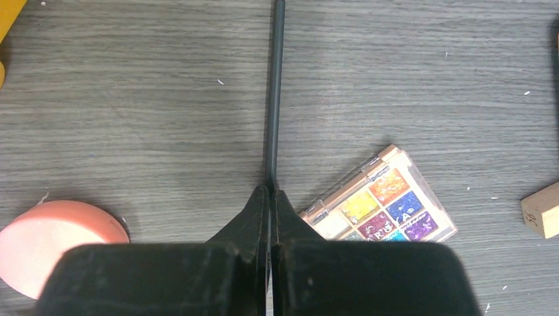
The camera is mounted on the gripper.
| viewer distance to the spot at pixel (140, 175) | 139 millimetres |
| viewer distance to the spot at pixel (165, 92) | 124 millimetres |
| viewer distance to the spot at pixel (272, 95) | 129 millimetres |
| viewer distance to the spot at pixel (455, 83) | 139 millimetres |
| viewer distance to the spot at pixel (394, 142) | 149 millimetres |
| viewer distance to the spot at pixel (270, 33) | 119 millimetres |
